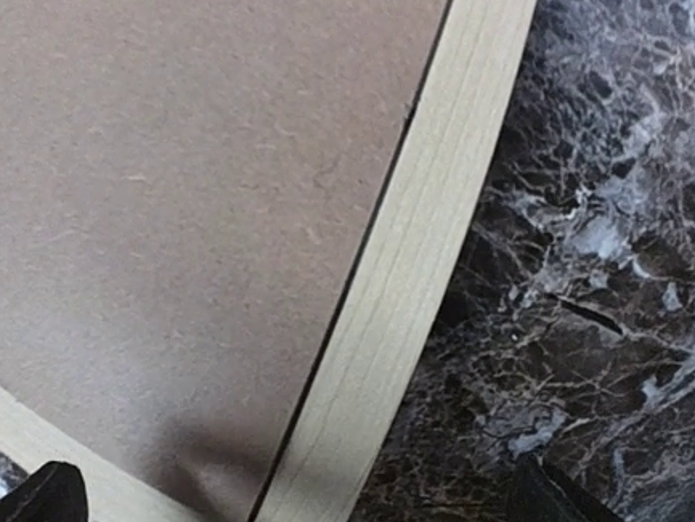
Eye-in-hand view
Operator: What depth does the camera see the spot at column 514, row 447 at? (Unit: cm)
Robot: ~12.5 centimetres
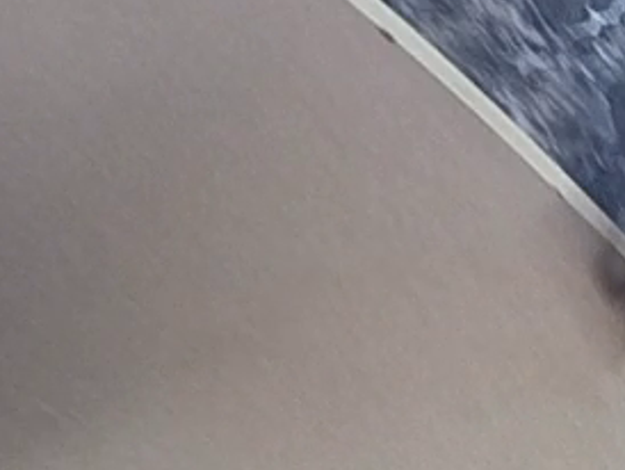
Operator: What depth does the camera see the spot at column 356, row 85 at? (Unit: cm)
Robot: ~35.3 centimetres
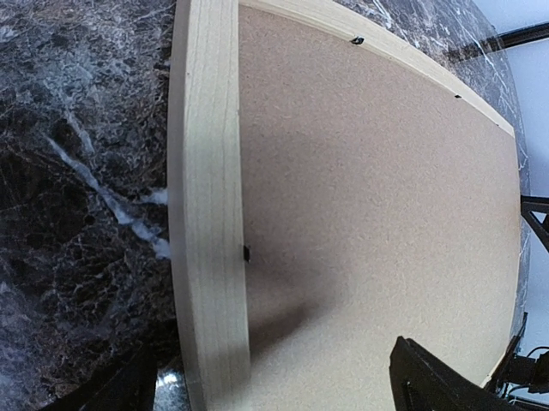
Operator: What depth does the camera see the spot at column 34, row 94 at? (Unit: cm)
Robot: ~7.6 centimetres
